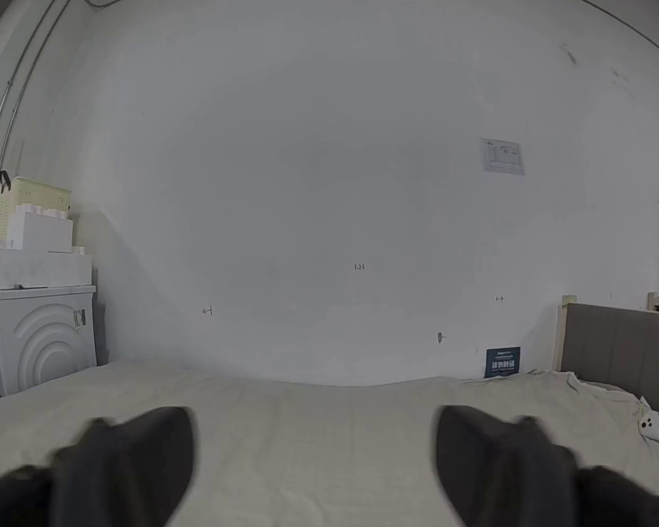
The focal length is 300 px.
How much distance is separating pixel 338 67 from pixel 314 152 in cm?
46.2

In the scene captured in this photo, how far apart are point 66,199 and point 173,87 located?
803 millimetres

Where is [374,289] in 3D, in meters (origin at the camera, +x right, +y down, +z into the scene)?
(0.175, 0.102, 1.163)

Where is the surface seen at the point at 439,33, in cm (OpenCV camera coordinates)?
(58.5, -120.7, 120.2)

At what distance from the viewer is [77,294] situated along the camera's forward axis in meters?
1.007

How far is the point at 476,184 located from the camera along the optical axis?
3.824ft

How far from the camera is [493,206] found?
45.58 inches

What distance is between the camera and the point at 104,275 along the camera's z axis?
123.5 cm

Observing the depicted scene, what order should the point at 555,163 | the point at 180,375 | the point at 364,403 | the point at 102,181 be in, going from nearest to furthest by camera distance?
the point at 364,403, the point at 180,375, the point at 555,163, the point at 102,181

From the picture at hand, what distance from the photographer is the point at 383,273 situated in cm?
116.5

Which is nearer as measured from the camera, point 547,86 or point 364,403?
point 364,403

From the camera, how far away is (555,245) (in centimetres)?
113.2

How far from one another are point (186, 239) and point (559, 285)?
1.705 m

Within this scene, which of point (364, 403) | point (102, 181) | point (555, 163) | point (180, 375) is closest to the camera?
point (364, 403)

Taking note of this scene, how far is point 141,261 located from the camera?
1225mm

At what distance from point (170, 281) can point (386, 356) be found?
98.4 cm

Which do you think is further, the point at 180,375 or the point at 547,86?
the point at 547,86

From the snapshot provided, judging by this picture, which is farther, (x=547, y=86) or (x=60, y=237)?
(x=547, y=86)

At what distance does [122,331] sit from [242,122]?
3.795ft

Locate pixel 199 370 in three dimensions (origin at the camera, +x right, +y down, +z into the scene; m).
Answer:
(-0.543, 0.451, 1.127)

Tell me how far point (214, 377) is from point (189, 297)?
14.43 inches

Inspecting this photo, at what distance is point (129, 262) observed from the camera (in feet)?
4.033

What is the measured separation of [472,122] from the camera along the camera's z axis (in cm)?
117.6
